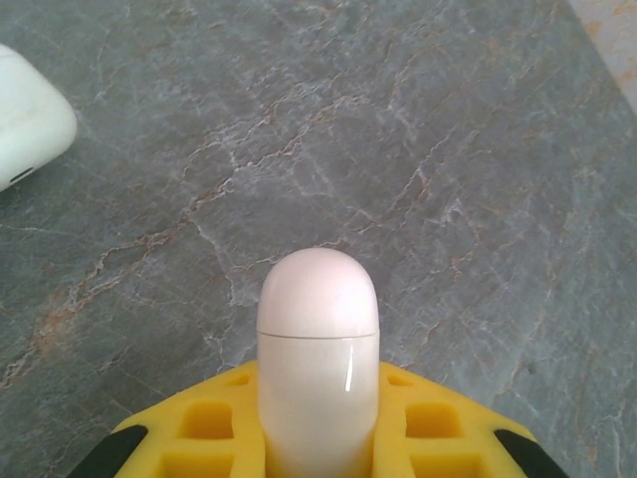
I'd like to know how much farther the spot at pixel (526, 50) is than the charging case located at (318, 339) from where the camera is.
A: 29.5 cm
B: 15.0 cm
A
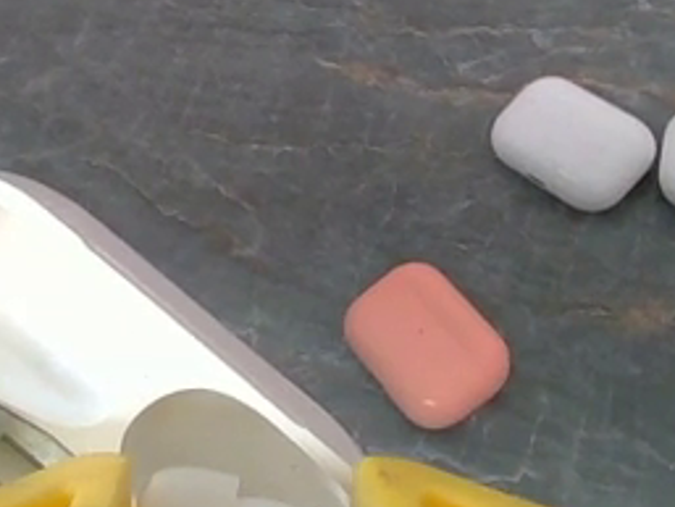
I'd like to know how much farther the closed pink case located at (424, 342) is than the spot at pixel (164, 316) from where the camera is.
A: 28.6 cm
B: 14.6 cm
A
